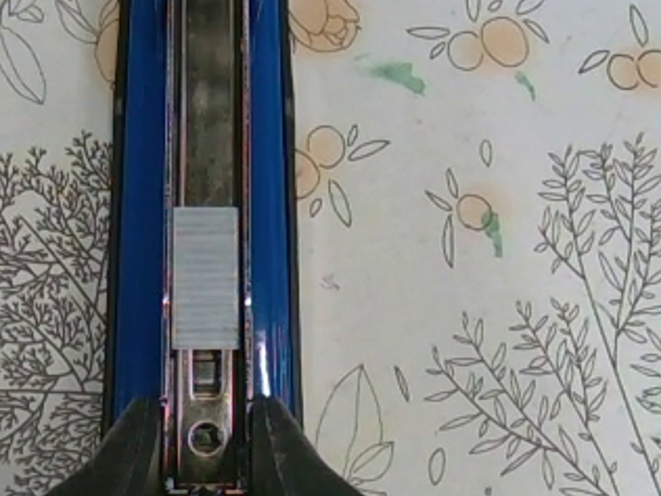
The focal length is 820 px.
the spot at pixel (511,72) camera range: 20 cm
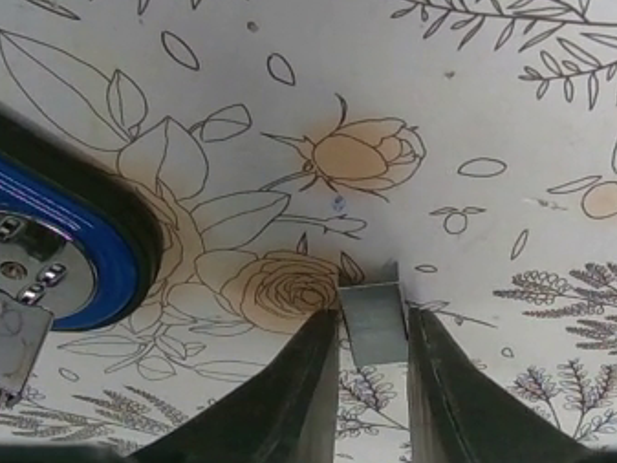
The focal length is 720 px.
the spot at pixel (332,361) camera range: 13 cm
